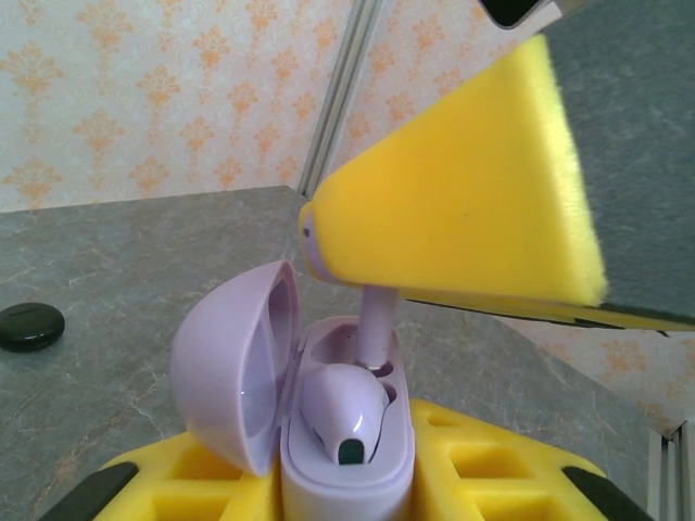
range to pixel [445, 475] (centimeters): 6.1
measured distance the black case seen at [27, 325] to the lilac charging case seen at [350, 483] (centimeters): 38.5
dist pixel [85, 60] to pixel [544, 103] (centimeters): 57.3
lens-to-lilac charging case seen at [350, 483] distance (centimeters): 5.7
depth reading for pixel [85, 60] (centimeters): 48.1
camera range to the black case seen at [27, 325] (centimeters): 34.3
measured depth of pixel [266, 172] (centimeters): 80.0
pixel [306, 101] camera range (centimeters): 78.2
